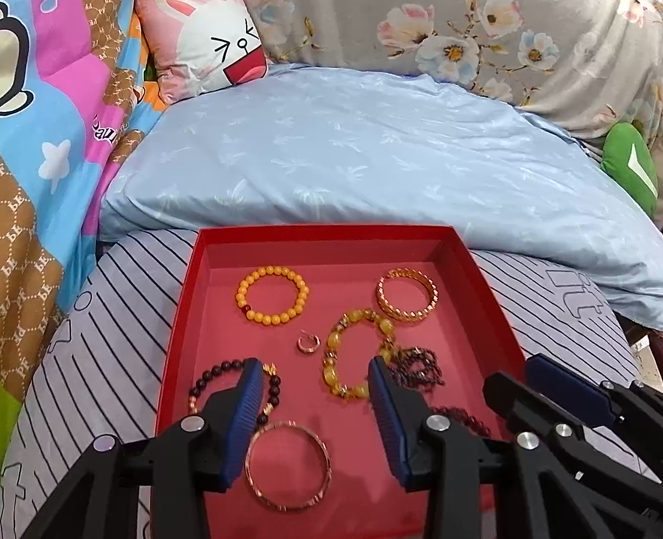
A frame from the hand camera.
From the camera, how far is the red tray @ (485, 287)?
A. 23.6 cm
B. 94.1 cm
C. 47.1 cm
A
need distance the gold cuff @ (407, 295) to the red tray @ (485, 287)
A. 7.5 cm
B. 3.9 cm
A
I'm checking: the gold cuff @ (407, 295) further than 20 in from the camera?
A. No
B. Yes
A
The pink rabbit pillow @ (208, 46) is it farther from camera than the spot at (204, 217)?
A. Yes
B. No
A
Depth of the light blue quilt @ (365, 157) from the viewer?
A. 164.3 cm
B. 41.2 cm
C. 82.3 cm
B
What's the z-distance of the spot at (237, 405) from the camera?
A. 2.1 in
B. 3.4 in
B
